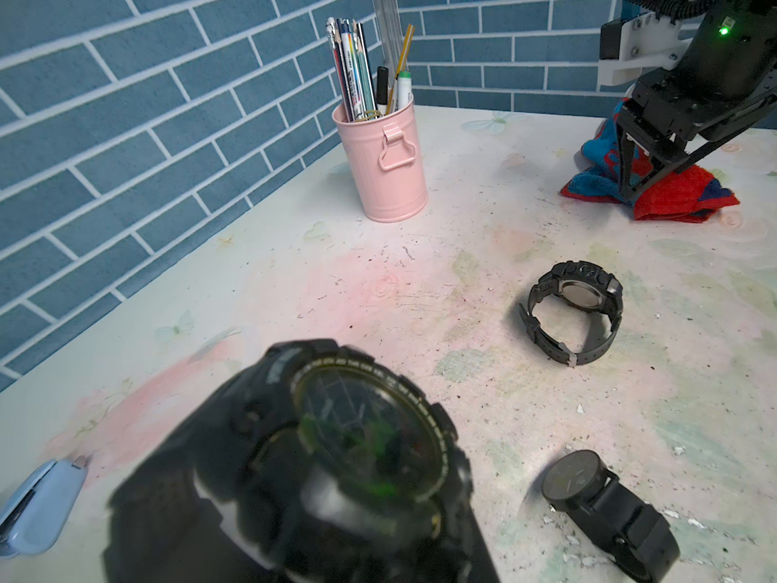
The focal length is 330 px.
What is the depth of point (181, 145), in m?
0.44
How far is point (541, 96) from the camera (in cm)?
59.3
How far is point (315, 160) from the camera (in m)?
0.61
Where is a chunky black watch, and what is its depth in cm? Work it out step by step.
Pixel: (579, 282)
Endpoints: (536, 283), (613, 338)
Size in the image = √((613 - 536)² + (338 - 283)²) = 95 px
Physical size ≈ 7.7 cm
Distance from the camera = focal length × physical size / size in the image = 330 × 7.7 / 95 = 26.7 cm
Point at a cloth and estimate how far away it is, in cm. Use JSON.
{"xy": [685, 197], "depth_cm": 32.9}
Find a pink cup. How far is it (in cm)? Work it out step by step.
Pixel: (381, 142)
Endpoints: (350, 166), (421, 154)
Size in the image = √((421 - 350)² + (166 - 154)²) = 72 px
Physical size ≈ 8.2 cm
Distance from the camera = focal length × physical size / size in the image = 330 × 8.2 / 72 = 37.6 cm
